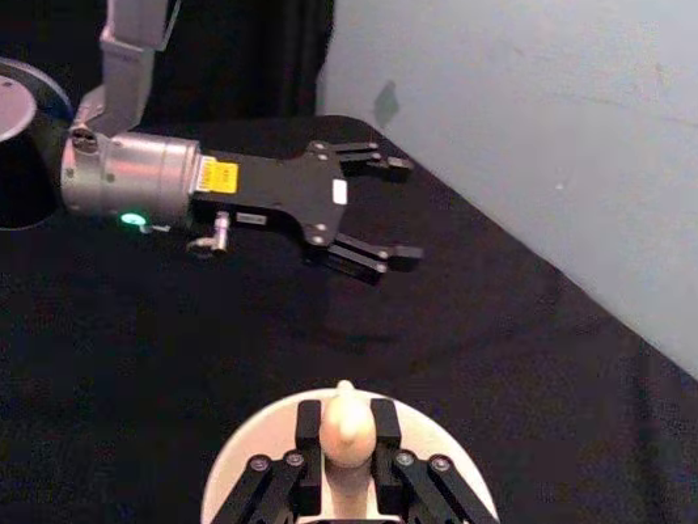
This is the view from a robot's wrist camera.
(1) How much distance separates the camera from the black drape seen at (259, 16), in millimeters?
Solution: 831 mm
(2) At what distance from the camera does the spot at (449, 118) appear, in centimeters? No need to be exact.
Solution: 65 cm
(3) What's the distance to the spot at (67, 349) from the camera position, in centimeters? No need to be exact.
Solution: 36 cm
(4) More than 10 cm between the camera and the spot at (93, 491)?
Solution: yes
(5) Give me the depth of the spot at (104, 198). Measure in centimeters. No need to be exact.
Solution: 29 cm
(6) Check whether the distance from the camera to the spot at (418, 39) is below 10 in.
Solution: no
